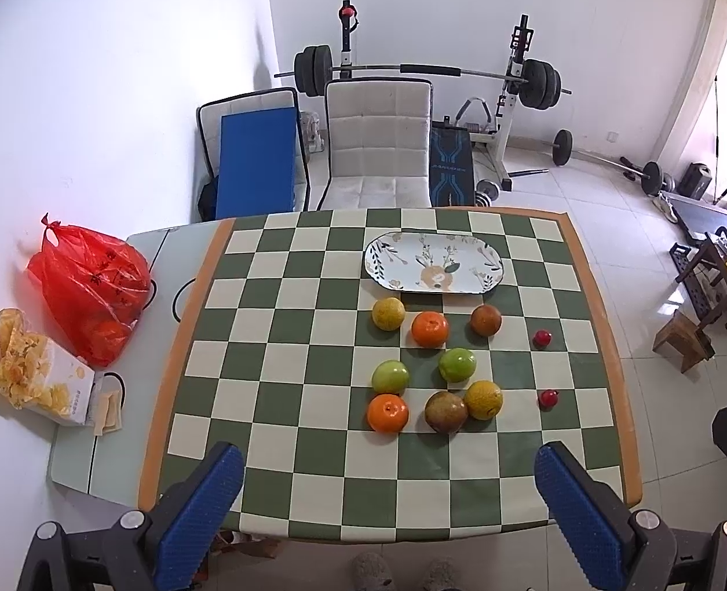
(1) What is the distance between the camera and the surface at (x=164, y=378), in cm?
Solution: 58.6
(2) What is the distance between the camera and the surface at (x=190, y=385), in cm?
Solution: 57.7
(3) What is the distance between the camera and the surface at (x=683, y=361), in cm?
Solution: 122.0
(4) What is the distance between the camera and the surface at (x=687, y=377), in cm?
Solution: 119.8
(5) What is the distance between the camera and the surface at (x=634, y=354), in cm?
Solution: 130.6
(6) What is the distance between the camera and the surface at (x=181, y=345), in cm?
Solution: 62.8
